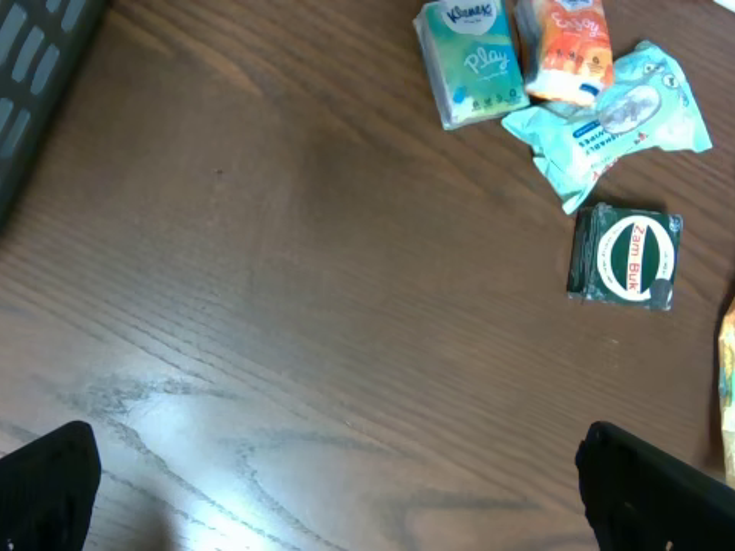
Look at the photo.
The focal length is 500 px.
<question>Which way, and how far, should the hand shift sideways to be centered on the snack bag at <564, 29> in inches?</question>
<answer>5.3 in to the right.</answer>
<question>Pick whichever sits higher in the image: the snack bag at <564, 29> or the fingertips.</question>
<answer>The snack bag at <564, 29>.</answer>
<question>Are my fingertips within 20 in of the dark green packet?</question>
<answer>Yes.</answer>
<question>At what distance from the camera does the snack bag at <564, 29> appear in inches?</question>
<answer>11.4 in.</answer>
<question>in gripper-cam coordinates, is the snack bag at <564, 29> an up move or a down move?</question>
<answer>Up.</answer>
